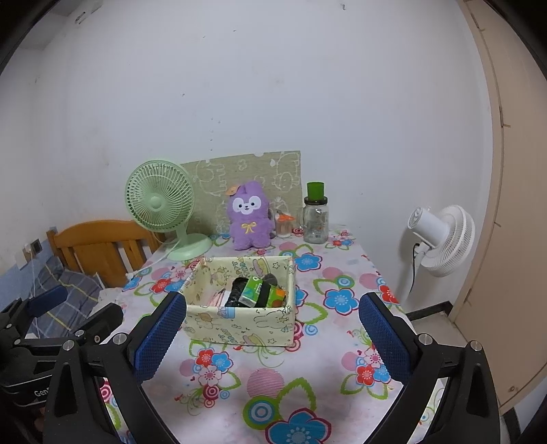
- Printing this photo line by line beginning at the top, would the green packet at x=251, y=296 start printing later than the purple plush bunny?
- Yes
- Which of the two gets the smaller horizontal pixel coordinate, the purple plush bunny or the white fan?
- The purple plush bunny
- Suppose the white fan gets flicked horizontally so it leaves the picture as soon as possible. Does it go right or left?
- Right
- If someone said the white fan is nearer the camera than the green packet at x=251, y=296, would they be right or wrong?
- Wrong
